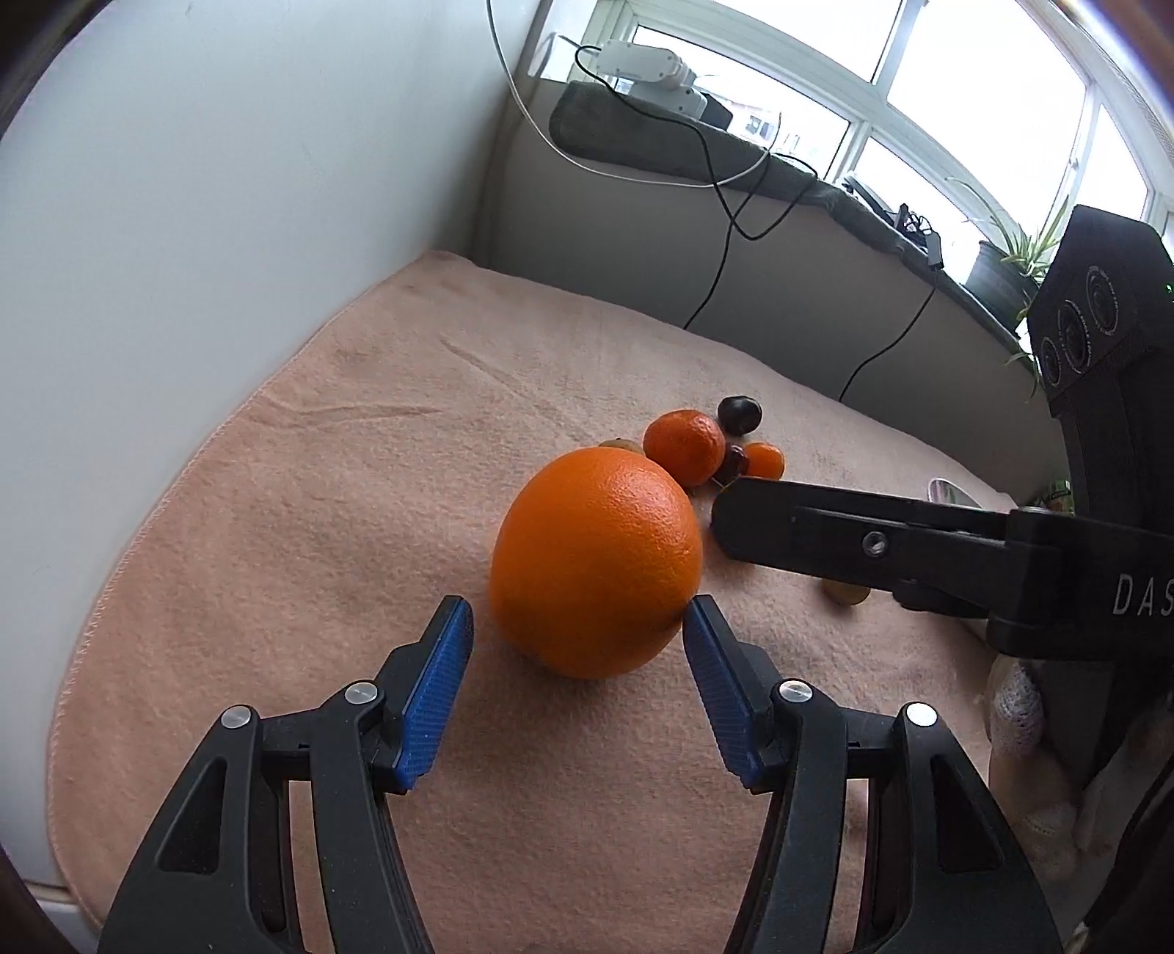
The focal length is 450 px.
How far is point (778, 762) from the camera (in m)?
0.061
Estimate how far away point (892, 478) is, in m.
0.320
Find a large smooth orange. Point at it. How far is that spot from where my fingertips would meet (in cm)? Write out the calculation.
Where the fingertips would meet: pixel (577, 606), depth ≈ 13.1 cm
Large smooth orange: pixel (596, 555), depth ≈ 10.9 cm
Ahead = object depth − fingertip depth = 10.9 − 13.1 = -2.2 cm
Right of the fingertips ≈ 0.5 cm
Down from the fingertips ≈ -1.9 cm
Total distance = √(ahead² + right² + down²) = √((-2.2)² + 0.5² + (-1.9)²) = 2.9 cm
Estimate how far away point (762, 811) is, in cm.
11.7
